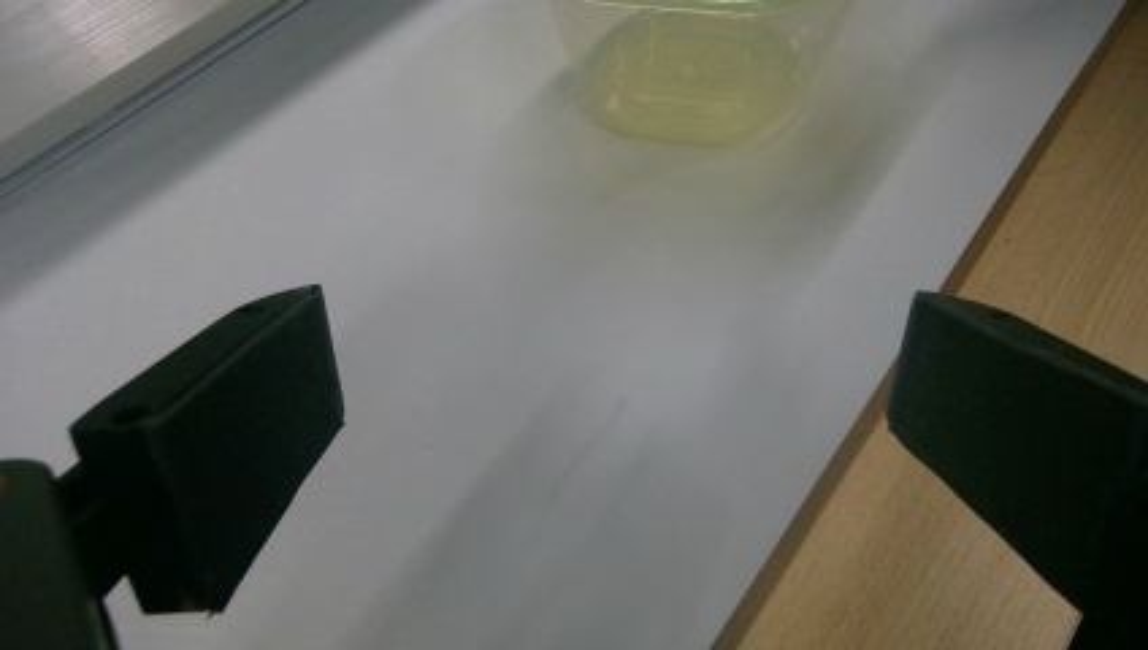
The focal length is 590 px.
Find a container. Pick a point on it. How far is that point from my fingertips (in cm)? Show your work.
Where the fingertips would meet: pixel (626, 335), depth ≈ 11.2 cm
Container: pixel (694, 69), depth ≈ 19.8 cm
Forward = object depth - fingertip depth = 19.8 - 11.2 = 8.6 cm
Right of the fingertips ≈ 3.1 cm
Down from the fingertips ≈ -8.9 cm
Distance = √(forward² + right² + down²) = √(8.6² + 3.1² + (-8.9)²) = 12.8 cm
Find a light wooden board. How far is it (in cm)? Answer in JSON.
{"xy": [897, 575], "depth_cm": 13.0}
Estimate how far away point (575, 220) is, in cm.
17.0
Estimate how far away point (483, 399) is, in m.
0.145
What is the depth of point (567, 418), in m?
0.141
